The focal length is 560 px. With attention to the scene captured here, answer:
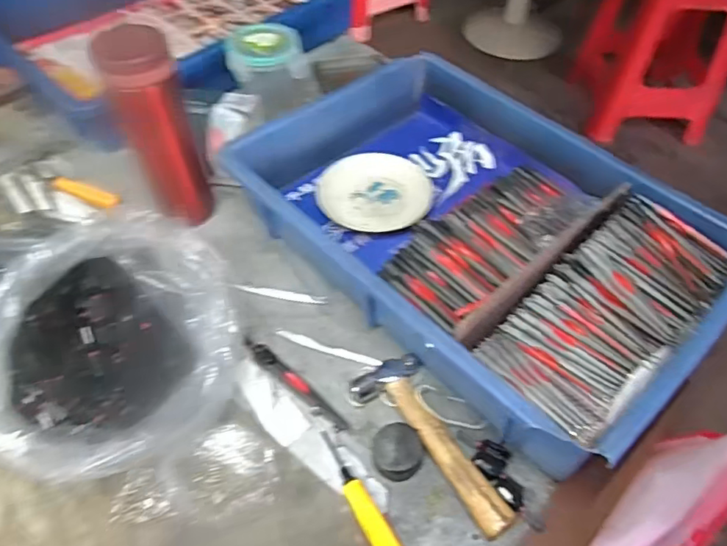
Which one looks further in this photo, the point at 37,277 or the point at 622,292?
the point at 622,292

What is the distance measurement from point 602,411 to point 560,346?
0.063 metres

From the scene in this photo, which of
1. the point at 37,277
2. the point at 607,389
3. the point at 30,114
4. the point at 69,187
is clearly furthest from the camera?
the point at 30,114

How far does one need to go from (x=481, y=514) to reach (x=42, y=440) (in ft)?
0.962

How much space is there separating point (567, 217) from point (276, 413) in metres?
0.334

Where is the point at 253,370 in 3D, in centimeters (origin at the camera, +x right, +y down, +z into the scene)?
(-9.0, 8.1, 46.8)

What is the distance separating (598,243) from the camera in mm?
481

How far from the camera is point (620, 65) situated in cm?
164.1

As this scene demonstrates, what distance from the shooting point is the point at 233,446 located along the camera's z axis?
0.424 metres

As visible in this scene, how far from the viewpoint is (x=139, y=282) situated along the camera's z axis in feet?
1.469

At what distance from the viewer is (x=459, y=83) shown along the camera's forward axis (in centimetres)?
63.8

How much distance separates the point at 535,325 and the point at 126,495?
344mm

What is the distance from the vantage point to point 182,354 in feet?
1.478

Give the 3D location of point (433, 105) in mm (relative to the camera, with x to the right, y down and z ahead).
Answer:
(90, -213, 704)

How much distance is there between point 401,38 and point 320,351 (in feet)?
6.741

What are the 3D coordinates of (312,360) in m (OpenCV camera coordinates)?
(-0.043, 0.076, 0.486)

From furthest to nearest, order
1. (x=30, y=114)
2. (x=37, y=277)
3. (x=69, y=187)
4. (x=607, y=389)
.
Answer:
(x=30, y=114), (x=69, y=187), (x=607, y=389), (x=37, y=277)

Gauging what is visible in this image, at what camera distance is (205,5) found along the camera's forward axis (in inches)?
33.90

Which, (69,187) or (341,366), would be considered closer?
(341,366)

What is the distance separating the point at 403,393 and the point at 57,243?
10.84 inches

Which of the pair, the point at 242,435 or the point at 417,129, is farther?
the point at 417,129

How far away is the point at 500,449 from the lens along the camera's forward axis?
1.384 feet

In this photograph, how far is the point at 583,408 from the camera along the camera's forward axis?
44.6 cm
